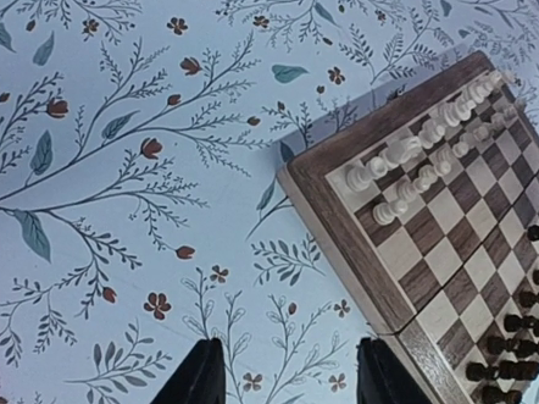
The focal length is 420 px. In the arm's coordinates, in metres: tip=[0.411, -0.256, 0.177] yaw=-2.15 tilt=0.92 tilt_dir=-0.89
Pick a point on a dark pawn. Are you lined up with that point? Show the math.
Dark pawn: at (493, 396)
Going straight down, the gripper lands at: (190, 332)
Error right in the picture: about 0.226 m
Error up in the picture: about -0.065 m
Picture right, in the arm's axes = (cos(yaw), sin(yaw)) = (cos(-2.15), sin(-2.15)) = (-0.547, -0.837)
Picture up, in the arm's axes = (-sin(yaw), cos(yaw)) = (0.837, -0.547)
Move = error right * picture right + error up * picture up = 0.226 * (-0.547, -0.837) + (-0.065) * (0.837, -0.547) = (-0.178, -0.154) m
New position = tip + move = (0.411, -0.256) + (-0.178, -0.154) = (0.233, -0.410) m
Distance to move = sqrt((-0.178)^2 + (-0.154)^2) = 0.235 m
Lined up (within 0.02 m)? 0.235 >= 0.02, so no
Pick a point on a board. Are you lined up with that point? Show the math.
Board: at (435, 277)
Going straight down, the gripper lands at: (190, 332)
Error right in the picture: about 0.175 m
Error up in the picture: about 0.037 m
Picture right, in the arm's axes = (cos(yaw), sin(yaw)) = (cos(-2.15), sin(-2.15)) = (-0.547, -0.837)
Picture up, in the arm's axes = (-sin(yaw), cos(yaw)) = (0.837, -0.547)
Move = error right * picture right + error up * picture up = 0.175 * (-0.547, -0.837) + 0.037 * (0.837, -0.547) = (-0.065, -0.167) m
New position = tip + move = (0.411, -0.256) + (-0.065, -0.167) = (0.346, -0.423) m
Distance to move = sqrt((-0.065)^2 + (-0.167)^2) = 0.179 m
Lined up (within 0.02 m)? 0.179 >= 0.02, so no
